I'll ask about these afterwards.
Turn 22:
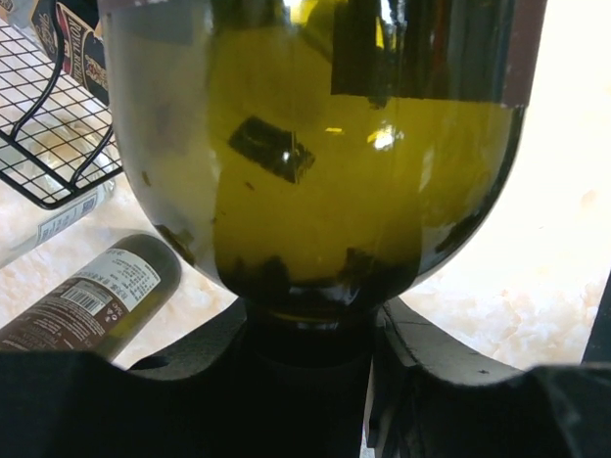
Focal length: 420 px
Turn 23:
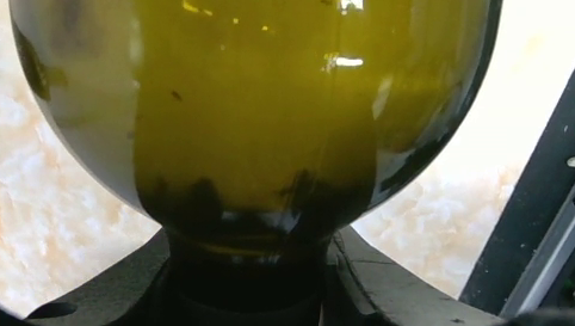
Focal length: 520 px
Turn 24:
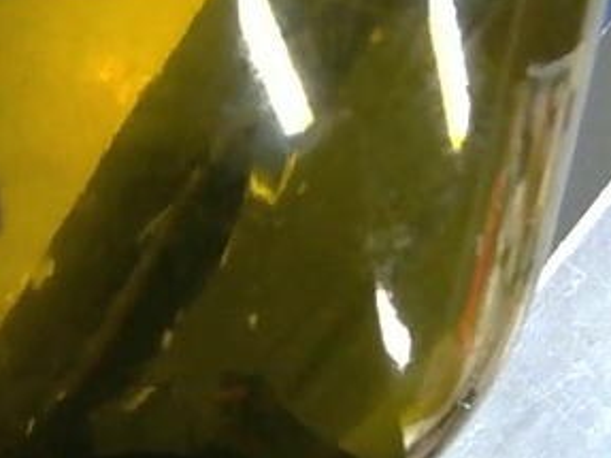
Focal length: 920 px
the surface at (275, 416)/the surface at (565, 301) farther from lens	surface at (565, 301)
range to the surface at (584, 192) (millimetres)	273
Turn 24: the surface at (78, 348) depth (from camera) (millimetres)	60
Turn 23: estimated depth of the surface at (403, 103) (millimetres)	75
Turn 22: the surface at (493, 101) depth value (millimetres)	70
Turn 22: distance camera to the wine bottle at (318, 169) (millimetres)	66
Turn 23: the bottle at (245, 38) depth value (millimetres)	64
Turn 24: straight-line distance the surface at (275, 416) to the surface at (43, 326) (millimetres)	20
